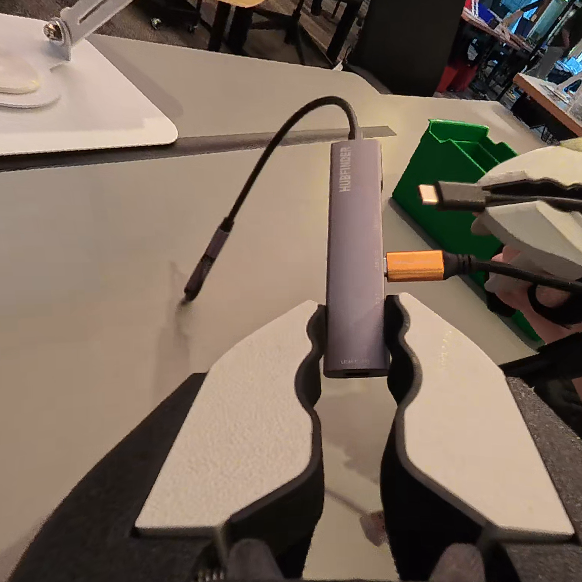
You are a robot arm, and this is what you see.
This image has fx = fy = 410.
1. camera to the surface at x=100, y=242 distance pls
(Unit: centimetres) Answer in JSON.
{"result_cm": 29.2}
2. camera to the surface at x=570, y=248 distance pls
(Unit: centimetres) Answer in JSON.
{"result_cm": 15.4}
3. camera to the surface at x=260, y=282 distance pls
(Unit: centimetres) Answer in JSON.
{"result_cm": 32.7}
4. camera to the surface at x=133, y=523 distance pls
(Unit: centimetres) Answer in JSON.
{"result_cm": 6.5}
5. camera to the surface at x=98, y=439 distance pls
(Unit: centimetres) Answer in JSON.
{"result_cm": 20.7}
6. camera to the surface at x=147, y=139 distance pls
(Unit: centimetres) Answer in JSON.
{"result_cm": 38.4}
